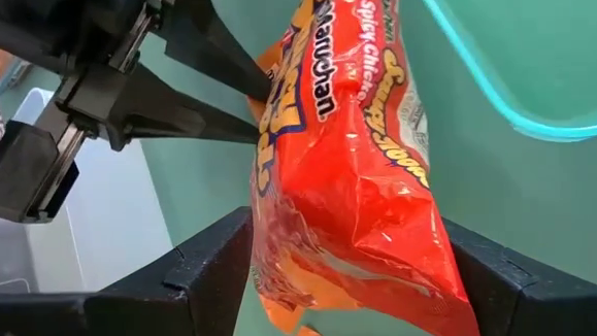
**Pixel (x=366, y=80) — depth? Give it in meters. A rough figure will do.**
The camera is 0.09 meters from pixel (x=366, y=80).

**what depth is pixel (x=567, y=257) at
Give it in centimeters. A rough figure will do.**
About 12 centimeters from the camera.

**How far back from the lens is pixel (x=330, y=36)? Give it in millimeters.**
The depth is 103 millimeters.

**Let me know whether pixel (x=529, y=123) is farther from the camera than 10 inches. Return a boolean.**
False

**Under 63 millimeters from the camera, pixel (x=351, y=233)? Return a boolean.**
False

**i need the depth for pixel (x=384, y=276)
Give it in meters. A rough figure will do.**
Pixel (x=384, y=276) sits about 0.08 meters away.

